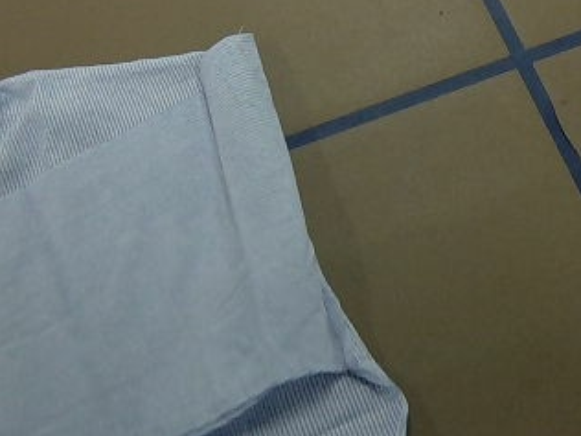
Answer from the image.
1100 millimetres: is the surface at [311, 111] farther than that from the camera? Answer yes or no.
No.
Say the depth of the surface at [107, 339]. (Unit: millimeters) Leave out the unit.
486
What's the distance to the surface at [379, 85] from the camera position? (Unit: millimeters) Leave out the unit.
529
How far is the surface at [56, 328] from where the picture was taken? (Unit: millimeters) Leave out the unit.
488
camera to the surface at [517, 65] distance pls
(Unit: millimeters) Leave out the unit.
519
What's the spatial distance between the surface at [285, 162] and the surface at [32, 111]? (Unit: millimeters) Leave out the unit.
172
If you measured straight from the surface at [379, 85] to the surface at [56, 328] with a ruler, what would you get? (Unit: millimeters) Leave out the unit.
239
